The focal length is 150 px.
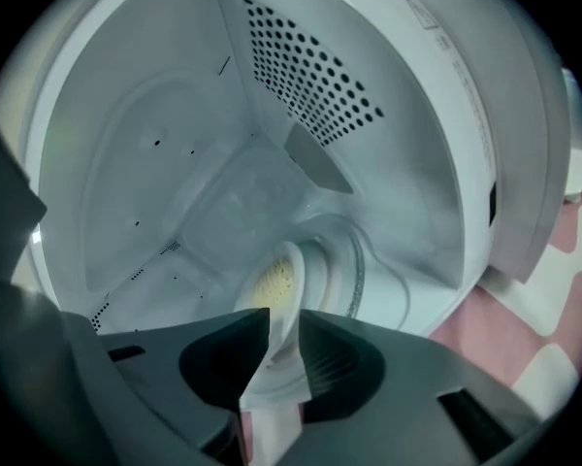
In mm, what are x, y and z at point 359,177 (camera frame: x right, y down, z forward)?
(42, -34, 83)

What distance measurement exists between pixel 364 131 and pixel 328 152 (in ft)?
0.146

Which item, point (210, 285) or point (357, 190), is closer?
point (357, 190)

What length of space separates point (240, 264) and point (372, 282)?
27.1cm

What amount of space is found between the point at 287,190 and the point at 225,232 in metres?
0.146

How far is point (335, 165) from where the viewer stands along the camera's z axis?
99 mm

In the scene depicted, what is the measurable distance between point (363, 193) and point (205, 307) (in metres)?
0.307

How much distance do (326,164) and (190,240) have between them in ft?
0.958

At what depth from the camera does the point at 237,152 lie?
0.704 ft

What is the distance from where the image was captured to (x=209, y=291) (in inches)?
10.45

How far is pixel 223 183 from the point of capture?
0.240m

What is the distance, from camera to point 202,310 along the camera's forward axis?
22.9 cm

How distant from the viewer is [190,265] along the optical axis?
26.7cm

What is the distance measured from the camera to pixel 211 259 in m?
0.290

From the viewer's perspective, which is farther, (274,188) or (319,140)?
(274,188)

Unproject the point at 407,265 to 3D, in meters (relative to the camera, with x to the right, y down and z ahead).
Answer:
(0.081, 0.022, 0.085)

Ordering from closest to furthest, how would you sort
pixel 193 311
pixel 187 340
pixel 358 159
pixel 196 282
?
pixel 187 340
pixel 358 159
pixel 193 311
pixel 196 282

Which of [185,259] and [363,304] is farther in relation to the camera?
[185,259]

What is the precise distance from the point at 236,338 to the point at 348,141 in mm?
114

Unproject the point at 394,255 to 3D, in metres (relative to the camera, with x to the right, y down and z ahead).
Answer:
(0.078, 0.017, 0.097)

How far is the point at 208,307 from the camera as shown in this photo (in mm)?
241

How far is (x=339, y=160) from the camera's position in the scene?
0.088 meters

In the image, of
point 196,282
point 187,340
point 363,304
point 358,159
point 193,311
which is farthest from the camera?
point 196,282
